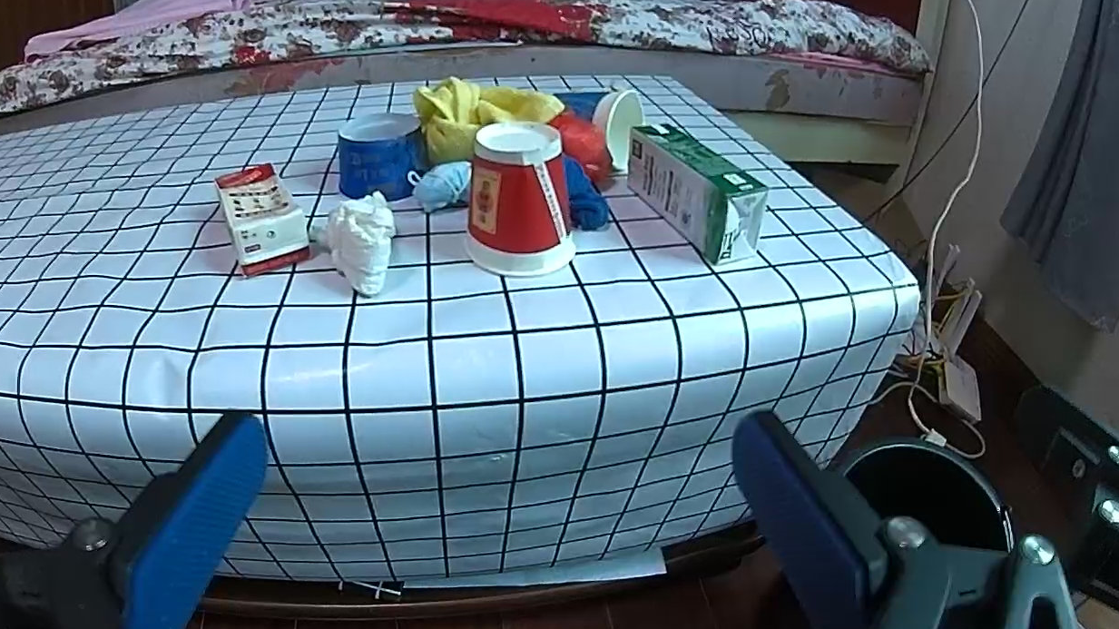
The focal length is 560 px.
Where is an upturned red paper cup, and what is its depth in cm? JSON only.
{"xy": [522, 205], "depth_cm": 32.6}
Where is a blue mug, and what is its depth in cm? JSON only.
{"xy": [381, 164], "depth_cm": 41.8}
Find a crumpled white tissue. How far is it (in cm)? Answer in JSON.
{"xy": [363, 241], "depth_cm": 31.4}
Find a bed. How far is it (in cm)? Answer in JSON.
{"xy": [467, 28], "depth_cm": 76.5}
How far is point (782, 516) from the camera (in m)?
0.083
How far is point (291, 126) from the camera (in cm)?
59.0
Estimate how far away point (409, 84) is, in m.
0.710
